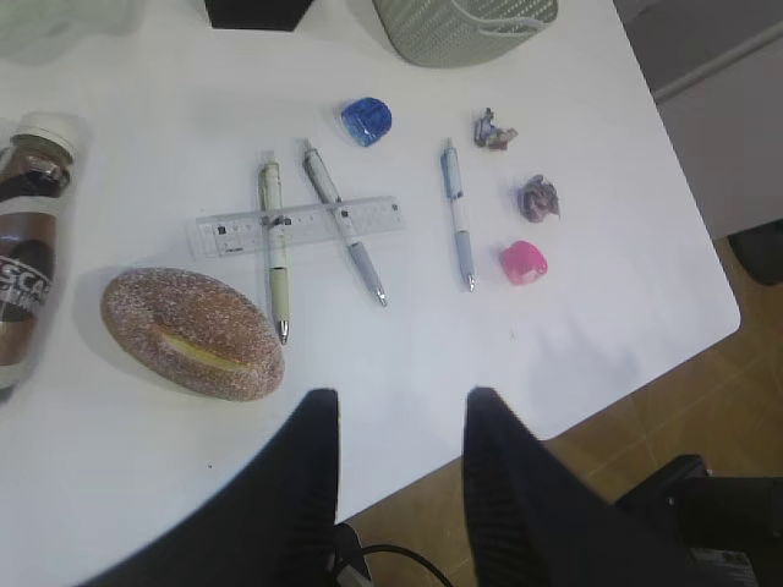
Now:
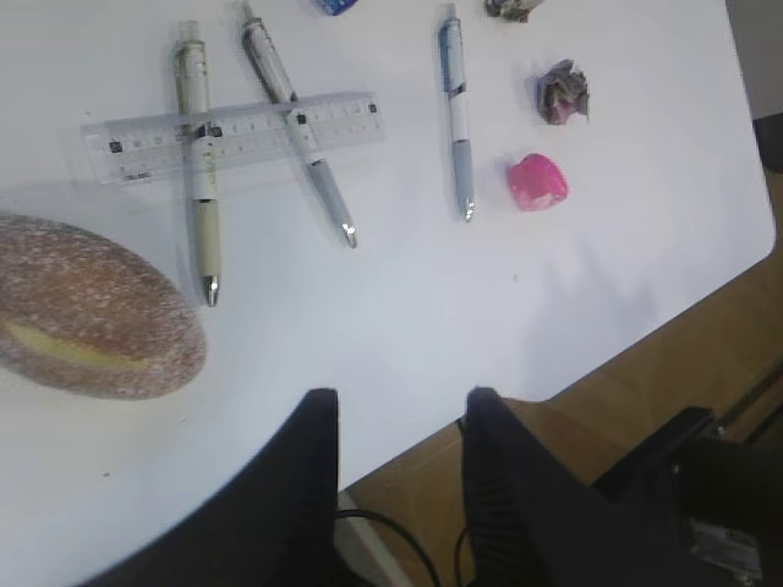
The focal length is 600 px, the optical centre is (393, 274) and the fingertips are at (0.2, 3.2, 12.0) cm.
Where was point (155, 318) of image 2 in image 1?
[256, 334]
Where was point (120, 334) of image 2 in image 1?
[234, 342]
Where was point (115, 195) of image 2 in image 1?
[219, 262]
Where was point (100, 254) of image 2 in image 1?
[223, 290]
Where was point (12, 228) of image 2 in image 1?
[167, 272]
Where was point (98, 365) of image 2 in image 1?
[219, 364]
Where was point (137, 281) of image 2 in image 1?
[245, 308]
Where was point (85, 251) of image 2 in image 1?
[213, 287]
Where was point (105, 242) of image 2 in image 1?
[224, 284]
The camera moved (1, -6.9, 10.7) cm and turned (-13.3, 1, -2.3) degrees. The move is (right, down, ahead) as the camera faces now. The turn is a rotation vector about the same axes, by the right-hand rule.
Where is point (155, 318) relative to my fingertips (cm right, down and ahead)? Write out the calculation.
In image 1: (256, 334)
Lens distortion: small
Corrected for the turn = (256, 334) rotated by (13.3, -1, 2.3) degrees = (245, 188)
Disparity in y = 188 - 318 = -130 px
Pixels from centre = 188 - 274 = -86 px
Depth = (focal length * move down - pixels from centre * move ahead) / disparity = (600 * (-6.9) - (-86) * 10.7) / (-130) = (-4140 - (-920.2)) / (-130) = -3219.8 / (-130) = 24.8 cm
Right of the camera = (x - centre x) * depth / focal length = (155 - 393) * 24.8 / 600 = -9.8 cm
Down from the camera = (y - centre y) * depth / focal length = (318 - 274) * 24.8 / 600 = 1.8 cm
Offset = (right, down, depth) - fingertips = (-9.8, 1.8, 24.8) - (0.2, 3.2, 12.0) = (-10.0, -1.4, 12.8) cm
Between the fingers? no
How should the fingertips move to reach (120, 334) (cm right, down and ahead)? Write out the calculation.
In image 1: (234, 342)
Lens distortion: small
Corrected for the turn = (234, 342) rotated by (13.3, -1, 2.3) degrees = (223, 195)
Disparity in y = 195 - 334 = -139 px
Pixels from centre = 195 - 274 = -79 px
Depth = (focal length * move down - pixels from centre * move ahead) / disparity = (600 * (-6.9) - (-79) * 10.7) / (-139) = (-4140 - (-845.3)) / (-139) = -3294.7 / (-139) = 23.7 cm
Right of the camera = (x - centre x) * depth / focal length = (120 - 393) * 23.7 / 600 = -10.8 cm
Down from the camera = (y - centre y) * depth / focal length = (334 - 274) * 23.7 / 600 = 2.4 cm
Offset = (right, down, depth) - fingertips = (-10.8, 2.4, 23.7) - (0.2, 3.2, 12.0) = (-11.0, -0.8, 11.7) cm
Between the fingers? no
